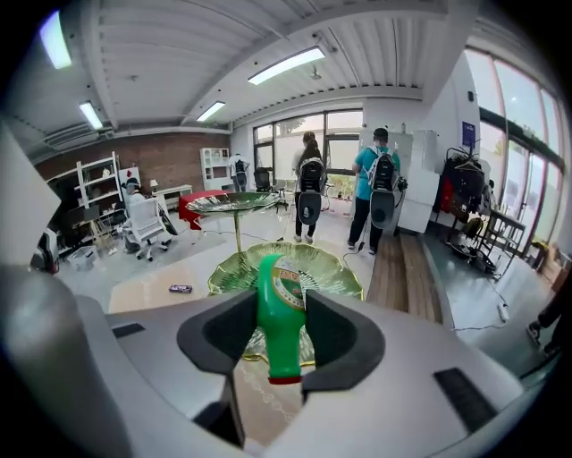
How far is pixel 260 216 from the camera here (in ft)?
10.585

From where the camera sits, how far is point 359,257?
170.9cm

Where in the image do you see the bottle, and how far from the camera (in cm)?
[279, 313], 8.3 cm

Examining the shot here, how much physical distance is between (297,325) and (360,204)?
1.862 m

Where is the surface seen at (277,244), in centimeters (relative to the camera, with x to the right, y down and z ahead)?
(-1.0, 3.6, 25.5)

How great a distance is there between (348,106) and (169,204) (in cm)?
552.2

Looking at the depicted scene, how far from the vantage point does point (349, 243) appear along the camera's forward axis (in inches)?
77.32

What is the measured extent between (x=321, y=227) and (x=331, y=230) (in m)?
0.204

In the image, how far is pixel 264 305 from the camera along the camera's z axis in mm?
87

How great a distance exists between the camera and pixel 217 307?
68mm

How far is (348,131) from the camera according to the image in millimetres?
2592

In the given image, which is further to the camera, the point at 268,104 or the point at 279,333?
the point at 268,104

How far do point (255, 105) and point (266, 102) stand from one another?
35.8 cm

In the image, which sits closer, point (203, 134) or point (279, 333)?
point (279, 333)

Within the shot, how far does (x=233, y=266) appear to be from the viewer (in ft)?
0.642

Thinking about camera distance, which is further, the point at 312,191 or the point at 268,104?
the point at 268,104

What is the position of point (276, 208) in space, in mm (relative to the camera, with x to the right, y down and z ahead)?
(-178, -472, 3771)

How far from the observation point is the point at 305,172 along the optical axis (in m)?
1.572
